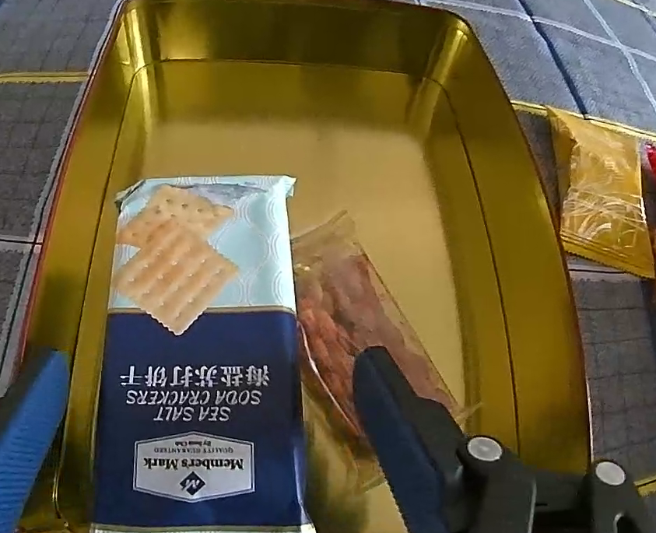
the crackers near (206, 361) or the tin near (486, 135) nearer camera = the crackers
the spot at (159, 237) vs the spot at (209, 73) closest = the spot at (159, 237)
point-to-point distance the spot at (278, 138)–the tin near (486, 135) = 10.1cm
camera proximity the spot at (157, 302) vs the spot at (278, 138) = the spot at (157, 302)
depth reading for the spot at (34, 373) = 8.6cm
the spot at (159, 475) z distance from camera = 10.5cm
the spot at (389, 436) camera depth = 9.6cm
